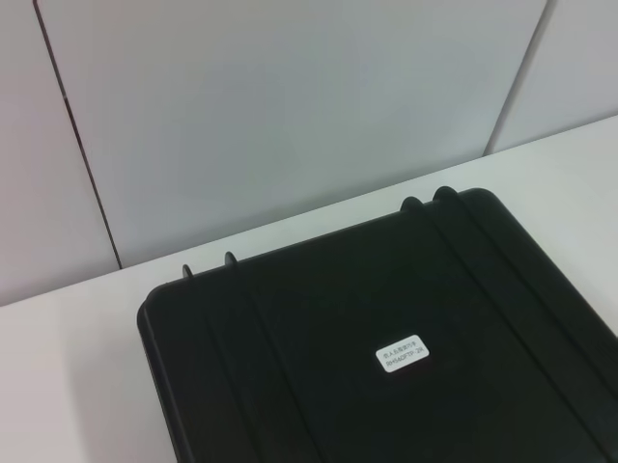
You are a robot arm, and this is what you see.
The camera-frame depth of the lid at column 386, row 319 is 359 millimeters.
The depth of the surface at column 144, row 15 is 371 millimeters.
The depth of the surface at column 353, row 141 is 534 millimeters.
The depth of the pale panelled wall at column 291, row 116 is 480 millimeters.
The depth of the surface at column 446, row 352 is 345 millimeters.
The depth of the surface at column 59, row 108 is 391 millimeters.
